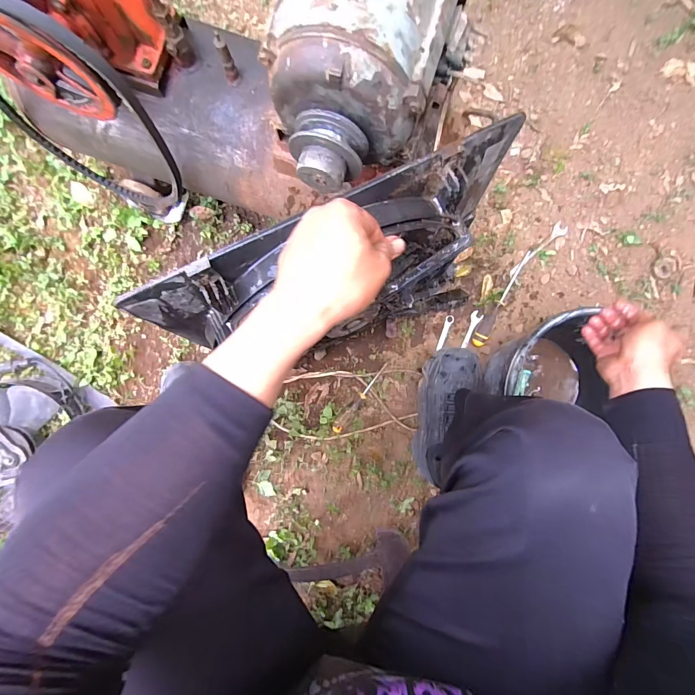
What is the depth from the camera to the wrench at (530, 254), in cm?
78.9
